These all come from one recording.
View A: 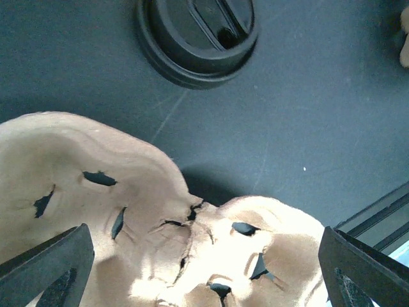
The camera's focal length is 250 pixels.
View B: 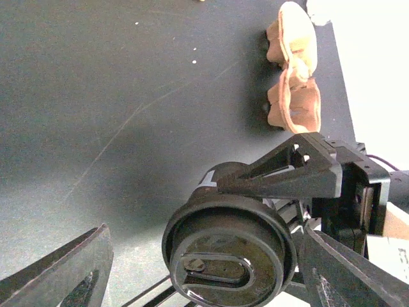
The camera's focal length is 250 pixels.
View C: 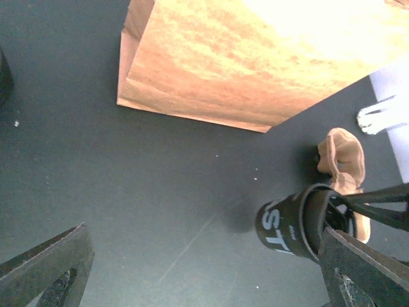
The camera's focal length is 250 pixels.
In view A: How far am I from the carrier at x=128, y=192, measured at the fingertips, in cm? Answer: 8.9 cm
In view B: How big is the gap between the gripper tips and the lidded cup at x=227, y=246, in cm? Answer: 6.2 cm
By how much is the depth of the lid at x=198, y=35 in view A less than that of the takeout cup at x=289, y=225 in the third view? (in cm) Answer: 12.1 cm
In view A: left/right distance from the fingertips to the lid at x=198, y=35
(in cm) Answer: 0.6 cm to the left
